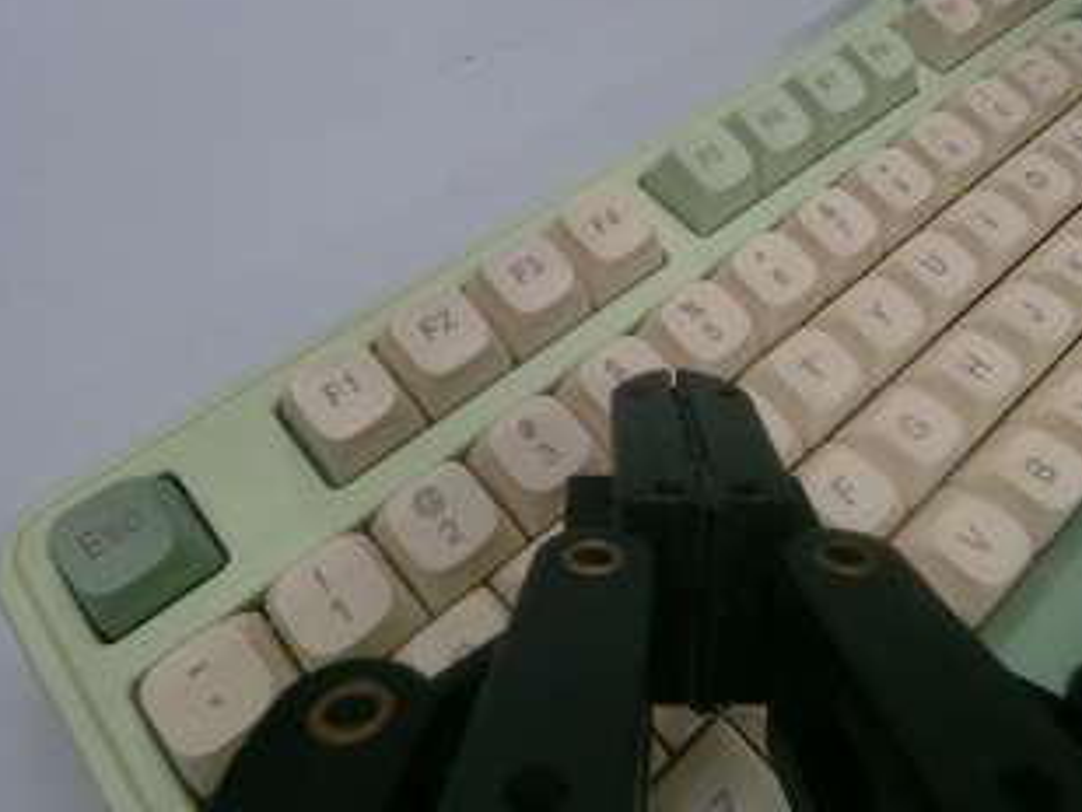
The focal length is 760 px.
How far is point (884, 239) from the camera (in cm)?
15.4
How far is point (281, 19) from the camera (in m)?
0.240
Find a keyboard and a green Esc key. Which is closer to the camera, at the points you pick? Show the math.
Keyboard: at (975, 239), depth ~ 15.4 cm
Green Esc key: at (134, 547), depth ~ 10.8 cm
Comparison: 10.8 < 15.4
Closer to the camera: green Esc key
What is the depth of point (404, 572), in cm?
11.4
